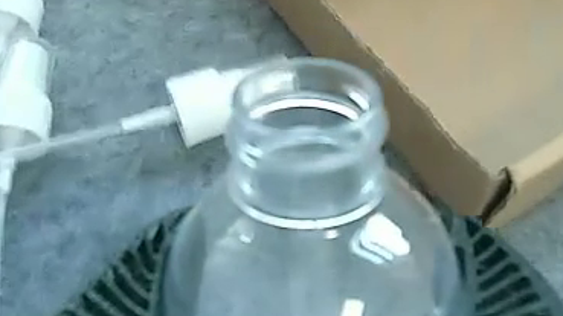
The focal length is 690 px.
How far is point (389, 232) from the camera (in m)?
0.10
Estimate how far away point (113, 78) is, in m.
0.25
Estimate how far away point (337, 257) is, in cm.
10.0
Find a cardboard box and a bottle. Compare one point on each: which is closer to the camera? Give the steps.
Cardboard box: at (522, 54), depth ≈ 25.0 cm
Bottle: at (312, 287), depth ≈ 9.9 cm
Depths: 9.9 < 25.0
Closer: bottle
